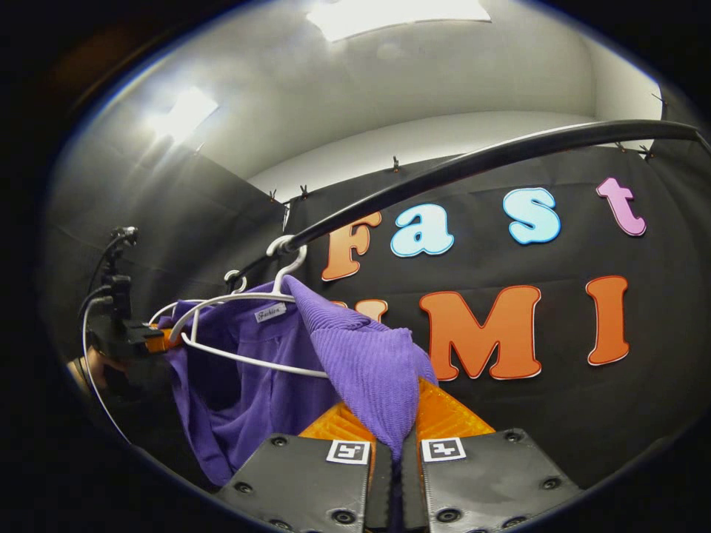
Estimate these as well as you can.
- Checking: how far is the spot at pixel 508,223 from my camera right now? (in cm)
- Looks like 64.1 cm.
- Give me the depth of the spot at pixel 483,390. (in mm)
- Its depth is about 512 mm.
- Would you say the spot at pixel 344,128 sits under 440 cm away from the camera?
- Yes.
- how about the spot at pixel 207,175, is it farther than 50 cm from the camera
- Yes.
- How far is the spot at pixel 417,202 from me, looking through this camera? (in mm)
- Maybe 883 mm.
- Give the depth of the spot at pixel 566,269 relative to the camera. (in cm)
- Estimated at 48.3 cm.
